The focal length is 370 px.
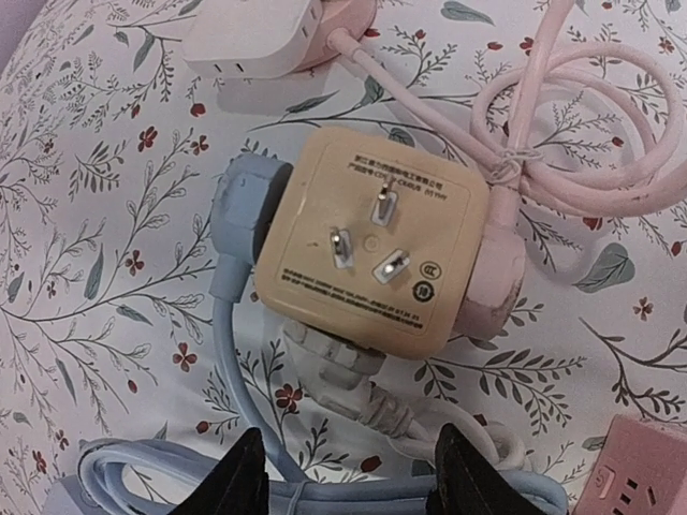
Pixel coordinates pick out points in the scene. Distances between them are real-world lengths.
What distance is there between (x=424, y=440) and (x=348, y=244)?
0.274ft

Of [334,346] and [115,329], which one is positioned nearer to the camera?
[334,346]

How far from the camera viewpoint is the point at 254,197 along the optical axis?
0.104 m

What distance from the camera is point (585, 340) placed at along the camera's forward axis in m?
0.132

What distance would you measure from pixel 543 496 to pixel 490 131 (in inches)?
6.01

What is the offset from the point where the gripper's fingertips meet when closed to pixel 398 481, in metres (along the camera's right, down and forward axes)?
(0.015, 0.016, 0.003)

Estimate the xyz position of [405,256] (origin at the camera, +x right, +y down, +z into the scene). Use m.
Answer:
(0.016, 0.000, 0.094)

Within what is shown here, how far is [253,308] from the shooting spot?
163 mm

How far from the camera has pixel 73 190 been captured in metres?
0.207

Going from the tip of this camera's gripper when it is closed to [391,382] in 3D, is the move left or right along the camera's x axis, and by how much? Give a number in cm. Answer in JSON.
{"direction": "right", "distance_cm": 1.8}

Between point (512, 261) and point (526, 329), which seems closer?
point (512, 261)

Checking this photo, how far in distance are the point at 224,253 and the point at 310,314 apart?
0.036 meters

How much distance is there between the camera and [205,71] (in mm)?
155

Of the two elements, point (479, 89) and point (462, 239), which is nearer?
point (462, 239)

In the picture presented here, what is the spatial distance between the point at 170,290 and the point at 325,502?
13.0 cm

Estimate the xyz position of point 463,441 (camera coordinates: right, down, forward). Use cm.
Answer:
(2.9, 4.5, 7.9)

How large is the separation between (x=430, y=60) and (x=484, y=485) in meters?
0.187

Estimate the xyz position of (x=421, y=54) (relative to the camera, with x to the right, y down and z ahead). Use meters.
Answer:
(0.041, -0.108, 0.173)

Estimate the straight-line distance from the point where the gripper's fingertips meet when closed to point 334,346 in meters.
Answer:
0.029

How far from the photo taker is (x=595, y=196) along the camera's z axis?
91 mm

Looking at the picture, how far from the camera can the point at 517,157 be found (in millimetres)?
109

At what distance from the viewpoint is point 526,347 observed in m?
0.137

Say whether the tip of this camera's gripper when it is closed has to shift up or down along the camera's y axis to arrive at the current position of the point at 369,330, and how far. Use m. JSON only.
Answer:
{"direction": "up", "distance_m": 0.033}

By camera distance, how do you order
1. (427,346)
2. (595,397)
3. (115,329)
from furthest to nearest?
(115,329)
(595,397)
(427,346)

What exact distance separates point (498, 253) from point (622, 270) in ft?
0.299

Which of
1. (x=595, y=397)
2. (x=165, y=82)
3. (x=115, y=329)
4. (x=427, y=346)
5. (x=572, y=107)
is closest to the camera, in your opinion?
(x=427, y=346)

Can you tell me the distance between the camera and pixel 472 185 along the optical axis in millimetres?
96
